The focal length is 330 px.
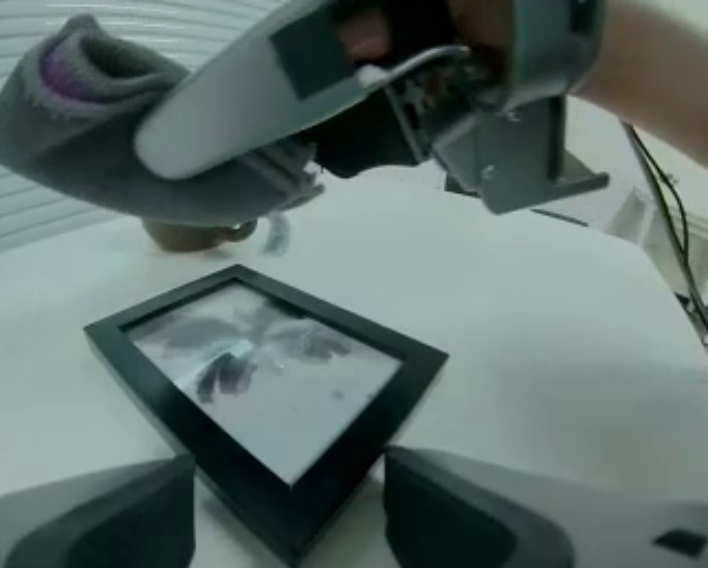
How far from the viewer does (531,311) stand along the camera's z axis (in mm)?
243

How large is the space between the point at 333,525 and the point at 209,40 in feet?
1.853

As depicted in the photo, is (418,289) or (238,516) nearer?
(238,516)

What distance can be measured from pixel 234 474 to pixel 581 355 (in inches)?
8.42

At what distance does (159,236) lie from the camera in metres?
0.252

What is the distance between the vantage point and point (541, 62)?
0.094 m

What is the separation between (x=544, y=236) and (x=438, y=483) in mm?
463

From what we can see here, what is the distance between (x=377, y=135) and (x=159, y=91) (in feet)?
0.330

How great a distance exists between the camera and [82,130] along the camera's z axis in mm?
85

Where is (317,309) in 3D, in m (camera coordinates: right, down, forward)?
(-0.020, 0.015, 0.188)

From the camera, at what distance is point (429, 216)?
453 mm

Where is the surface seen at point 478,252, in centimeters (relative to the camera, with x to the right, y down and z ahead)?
(12.9, -3.3, 34.4)

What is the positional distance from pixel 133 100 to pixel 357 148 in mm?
104

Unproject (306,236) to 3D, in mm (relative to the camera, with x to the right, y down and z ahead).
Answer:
(-47, -49, 334)

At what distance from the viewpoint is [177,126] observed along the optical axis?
9.8 cm

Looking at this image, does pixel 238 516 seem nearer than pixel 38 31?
Yes

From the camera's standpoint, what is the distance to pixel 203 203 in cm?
11.9

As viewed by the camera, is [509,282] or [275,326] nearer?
[275,326]

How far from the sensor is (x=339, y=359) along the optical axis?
6.20 inches

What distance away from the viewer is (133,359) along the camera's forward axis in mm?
128

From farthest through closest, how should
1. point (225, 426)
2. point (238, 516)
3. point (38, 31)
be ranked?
point (38, 31), point (225, 426), point (238, 516)

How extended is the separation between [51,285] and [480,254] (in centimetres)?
39.4

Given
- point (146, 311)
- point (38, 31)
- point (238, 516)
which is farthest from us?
point (38, 31)
